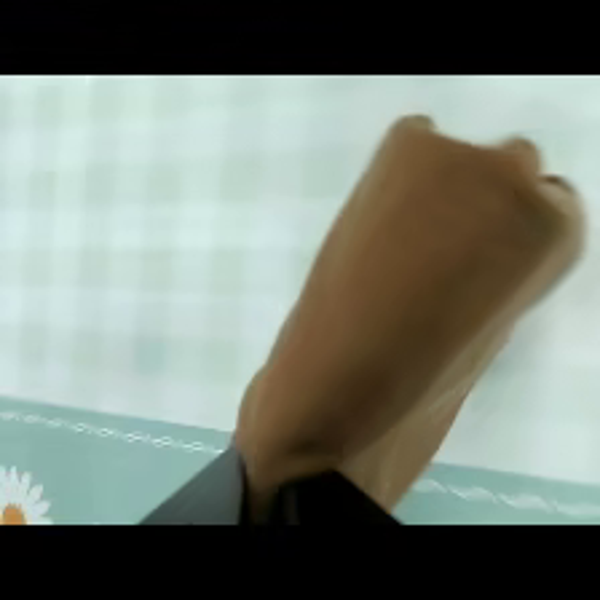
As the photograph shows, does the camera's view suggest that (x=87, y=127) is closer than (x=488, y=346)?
No

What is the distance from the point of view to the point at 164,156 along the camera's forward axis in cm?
56.3

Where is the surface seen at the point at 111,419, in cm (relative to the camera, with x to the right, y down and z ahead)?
(-14.7, 8.5, 60.6)

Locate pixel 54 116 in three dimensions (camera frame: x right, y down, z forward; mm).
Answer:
(-210, -222, 630)

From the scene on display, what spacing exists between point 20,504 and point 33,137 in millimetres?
394

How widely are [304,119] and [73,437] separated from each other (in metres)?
0.385

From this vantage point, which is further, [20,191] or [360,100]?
[20,191]

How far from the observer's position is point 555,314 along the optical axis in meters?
0.416

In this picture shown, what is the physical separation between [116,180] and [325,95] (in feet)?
0.725

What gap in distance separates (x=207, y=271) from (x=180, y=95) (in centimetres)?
16.1

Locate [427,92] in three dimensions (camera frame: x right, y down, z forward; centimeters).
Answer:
(12.1, -17.5, 44.7)

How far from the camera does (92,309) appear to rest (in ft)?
2.008

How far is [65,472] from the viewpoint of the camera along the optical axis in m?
0.636

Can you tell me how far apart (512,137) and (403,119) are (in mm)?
80

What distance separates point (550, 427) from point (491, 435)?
0.039 meters

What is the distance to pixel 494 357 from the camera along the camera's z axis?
0.435 meters

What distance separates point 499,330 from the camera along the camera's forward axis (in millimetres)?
430

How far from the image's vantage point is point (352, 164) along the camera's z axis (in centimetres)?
47.8

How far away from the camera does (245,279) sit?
0.527 metres

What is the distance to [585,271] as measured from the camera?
16.00 inches

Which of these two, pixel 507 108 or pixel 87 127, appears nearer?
pixel 507 108
